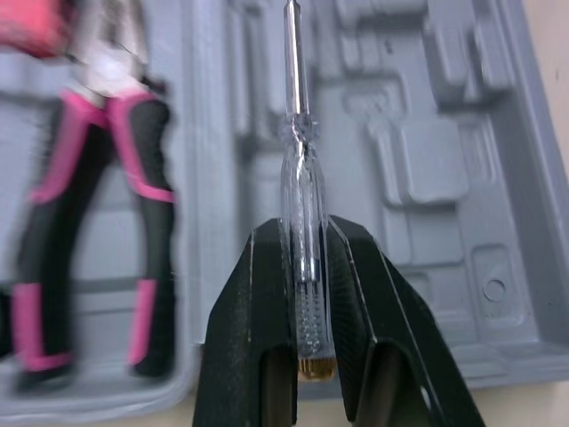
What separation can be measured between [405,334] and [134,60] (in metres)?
0.140

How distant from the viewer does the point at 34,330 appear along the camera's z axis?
0.381ft

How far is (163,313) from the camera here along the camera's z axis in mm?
115

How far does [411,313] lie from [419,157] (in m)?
0.073

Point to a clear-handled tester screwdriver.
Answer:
(298,178)

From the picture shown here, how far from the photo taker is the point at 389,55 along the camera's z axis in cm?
13.4

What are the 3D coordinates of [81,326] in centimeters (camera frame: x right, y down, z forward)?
(-7.8, 4.5, 13.4)

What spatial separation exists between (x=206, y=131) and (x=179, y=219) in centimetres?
3.4

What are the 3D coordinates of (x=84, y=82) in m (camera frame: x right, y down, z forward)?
(-0.078, -0.051, 0.136)

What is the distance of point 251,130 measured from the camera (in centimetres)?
13.2

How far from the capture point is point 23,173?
145 mm

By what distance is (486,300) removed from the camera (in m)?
0.119

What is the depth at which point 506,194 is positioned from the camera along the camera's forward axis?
124 mm

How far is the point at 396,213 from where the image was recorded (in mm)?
123

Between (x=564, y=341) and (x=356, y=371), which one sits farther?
(x=564, y=341)

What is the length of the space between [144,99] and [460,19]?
124mm

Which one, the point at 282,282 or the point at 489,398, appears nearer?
the point at 282,282
